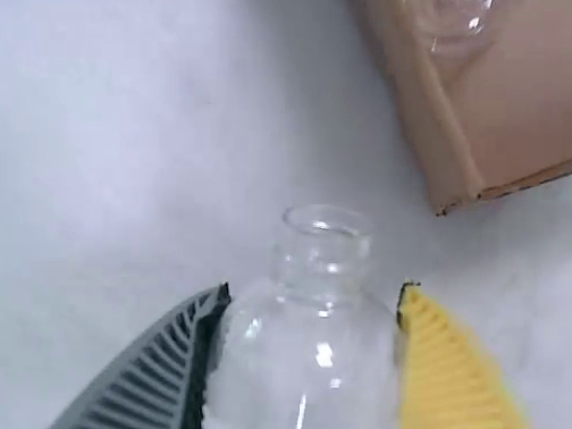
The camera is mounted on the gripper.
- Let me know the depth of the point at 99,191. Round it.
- It's 0.22 metres away.
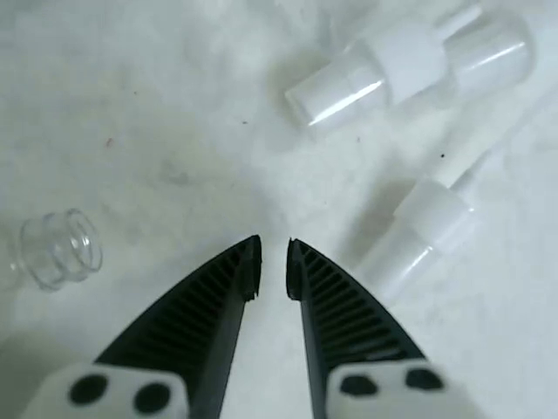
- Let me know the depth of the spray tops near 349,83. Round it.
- It's 0.11 metres away.
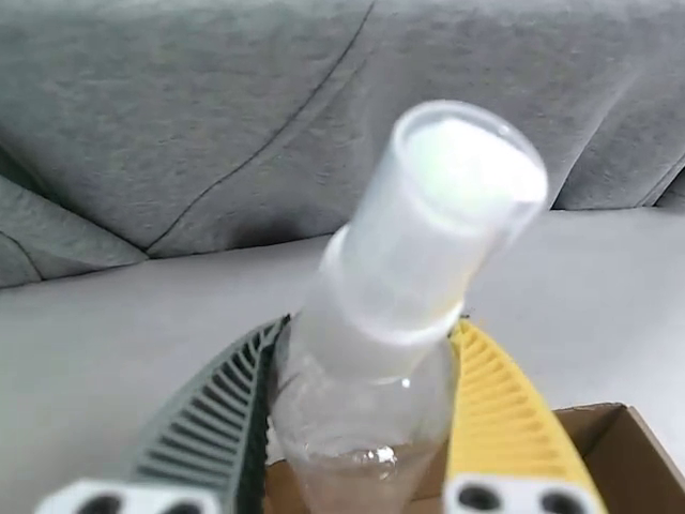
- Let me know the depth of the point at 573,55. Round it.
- It's 0.23 metres away.
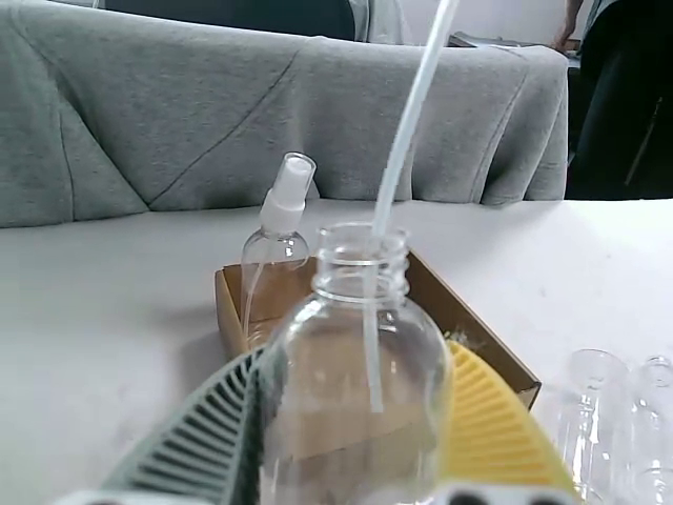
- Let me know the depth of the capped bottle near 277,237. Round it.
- It's 0.29 metres away.
